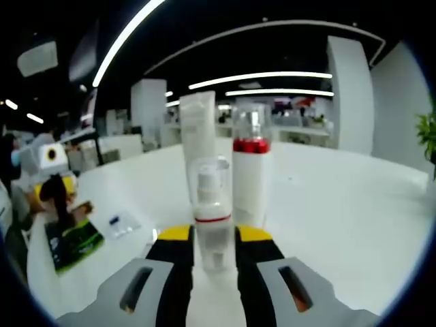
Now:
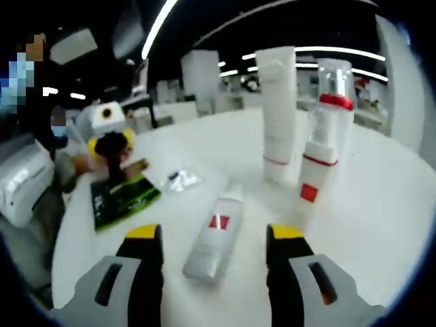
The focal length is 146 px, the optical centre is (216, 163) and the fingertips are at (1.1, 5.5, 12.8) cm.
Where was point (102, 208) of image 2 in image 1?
[58, 250]
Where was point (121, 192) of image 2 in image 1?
[71, 236]
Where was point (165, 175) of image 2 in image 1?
[107, 219]
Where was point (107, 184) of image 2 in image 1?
[59, 227]
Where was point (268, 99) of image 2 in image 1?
[187, 147]
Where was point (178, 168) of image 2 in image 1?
[119, 211]
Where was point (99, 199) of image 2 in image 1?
[55, 241]
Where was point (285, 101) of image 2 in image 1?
[203, 150]
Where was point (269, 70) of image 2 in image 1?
[189, 117]
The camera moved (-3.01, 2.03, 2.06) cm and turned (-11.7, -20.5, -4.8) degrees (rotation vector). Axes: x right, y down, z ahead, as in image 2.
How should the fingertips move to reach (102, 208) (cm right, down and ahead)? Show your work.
Match in image 1: (58, 250)
Lens distortion: too large to triangulate
Depth ≈ 16.5 cm
Right of the camera ≈ -17.4 cm
Down from the camera ≈ 6.9 cm
Offset = (right, down, depth) − fingertips = (-17.4, 6.9, 16.5) − (1.1, 5.5, 12.8) = (-18.5, 1.4, 3.7) cm
Is that point where the fingertips would close? no
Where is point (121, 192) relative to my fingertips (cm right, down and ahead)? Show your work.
Match in image 1: (71, 236)
Lens distortion: too large to triangulate
Depth ≈ 20.2 cm
Right of the camera ≈ -15.7 cm
Down from the camera ≈ 4.8 cm
Offset = (right, down, depth) − fingertips = (-15.7, 4.8, 20.2) − (1.1, 5.5, 12.8) = (-16.8, -0.7, 7.4) cm
Is that point where the fingertips would close? no
